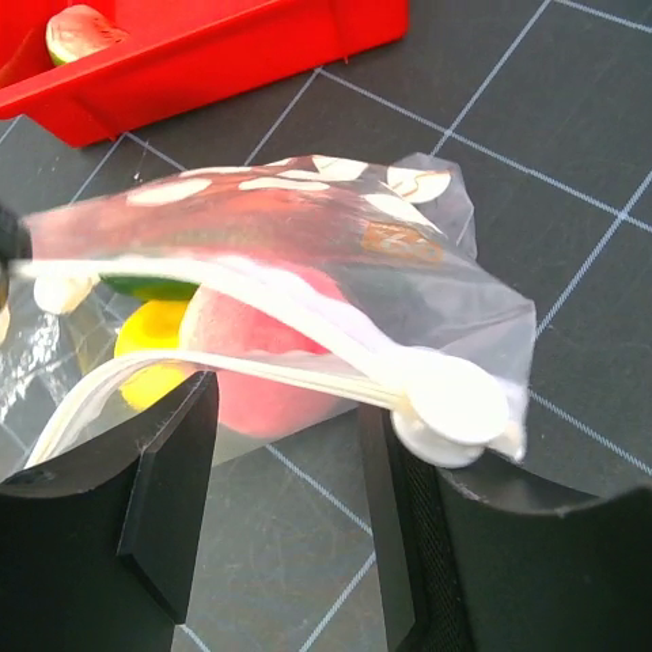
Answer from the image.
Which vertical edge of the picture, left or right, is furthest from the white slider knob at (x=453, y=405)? left
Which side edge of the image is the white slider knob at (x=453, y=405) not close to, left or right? left
